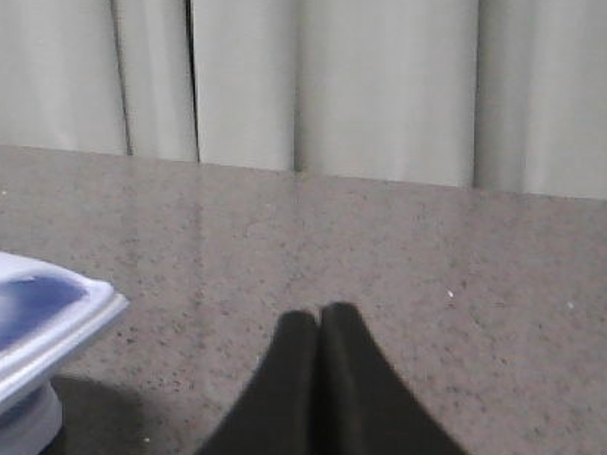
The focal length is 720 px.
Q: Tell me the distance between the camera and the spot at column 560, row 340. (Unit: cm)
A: 41.5 cm
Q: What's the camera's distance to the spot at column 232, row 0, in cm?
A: 63.2 cm
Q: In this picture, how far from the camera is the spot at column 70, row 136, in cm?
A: 73.3 cm
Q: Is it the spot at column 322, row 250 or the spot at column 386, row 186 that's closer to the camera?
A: The spot at column 322, row 250
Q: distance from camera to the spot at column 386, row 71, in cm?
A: 63.4 cm
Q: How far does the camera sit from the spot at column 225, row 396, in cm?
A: 36.8 cm
